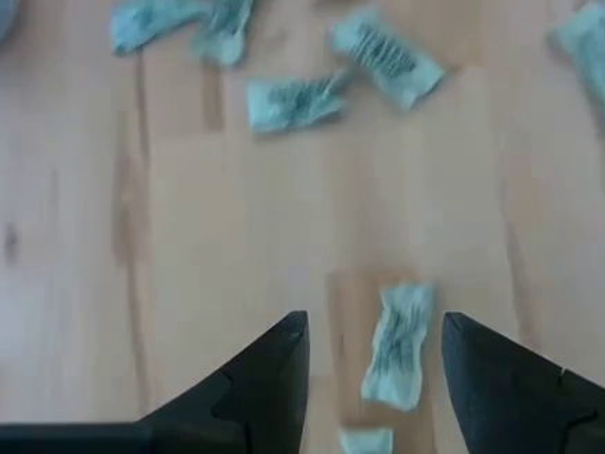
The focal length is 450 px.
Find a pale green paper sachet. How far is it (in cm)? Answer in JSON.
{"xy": [291, 104], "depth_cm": 21.7}
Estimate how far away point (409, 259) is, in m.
0.212
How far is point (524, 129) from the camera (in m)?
0.210
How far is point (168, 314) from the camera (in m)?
0.226
